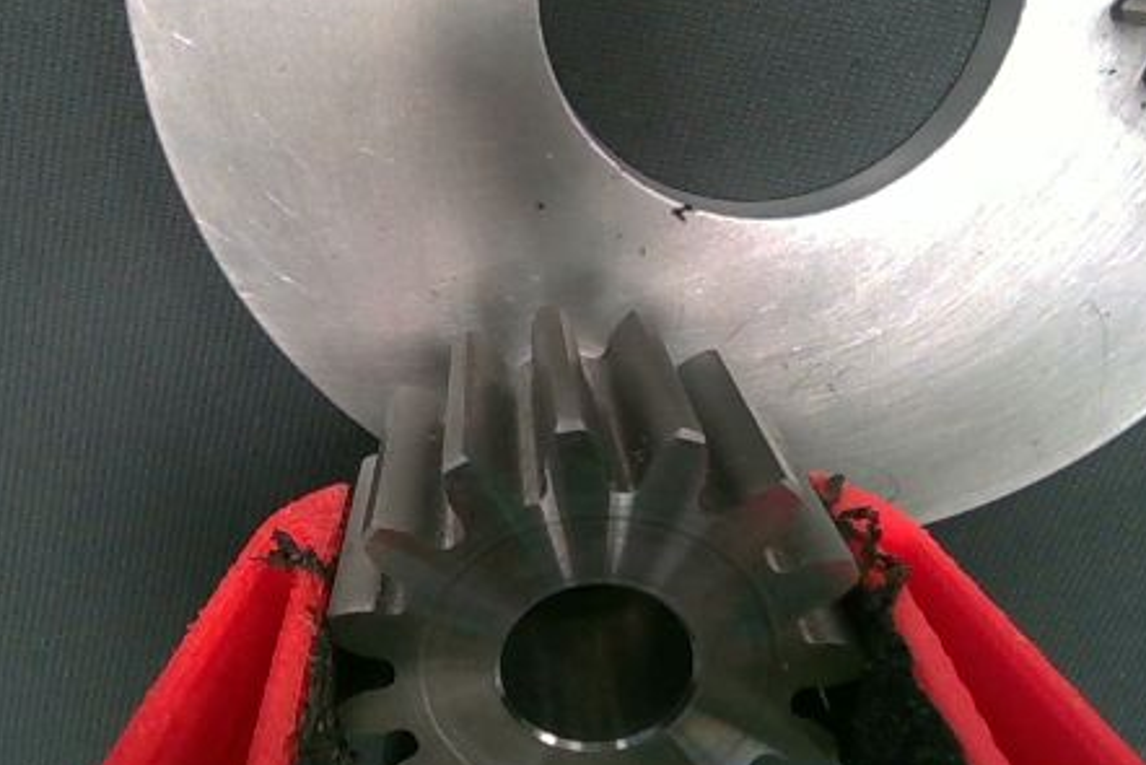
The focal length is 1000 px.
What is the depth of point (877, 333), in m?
0.114
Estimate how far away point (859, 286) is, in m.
0.113
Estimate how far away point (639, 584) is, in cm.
7.5
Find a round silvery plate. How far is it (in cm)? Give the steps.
Position in the image: (325, 27)
Edges: (143, 80), (1139, 80)
Span in pixels = 1139 − 143 = 996 px
True span ≈ 10.6 cm
Distance = focal length × true span / span in pixels = 1000 × 10.6 / 996 = 10.6 cm
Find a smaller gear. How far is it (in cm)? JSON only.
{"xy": [592, 639], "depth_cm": 8.0}
